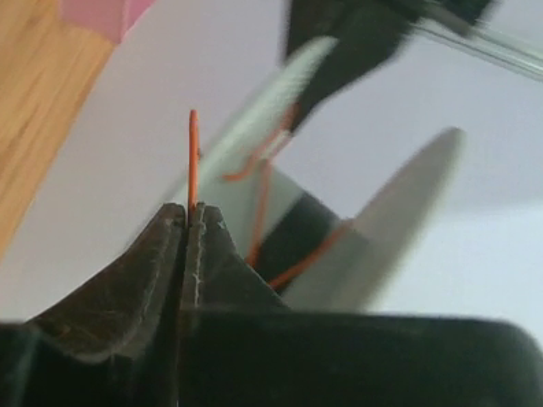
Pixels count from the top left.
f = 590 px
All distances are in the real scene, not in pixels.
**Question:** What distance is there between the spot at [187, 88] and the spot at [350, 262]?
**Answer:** approximately 24.9 inches

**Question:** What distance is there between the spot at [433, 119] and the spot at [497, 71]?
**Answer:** approximately 4.9 inches

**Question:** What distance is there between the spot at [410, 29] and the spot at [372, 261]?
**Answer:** approximately 3.6 inches

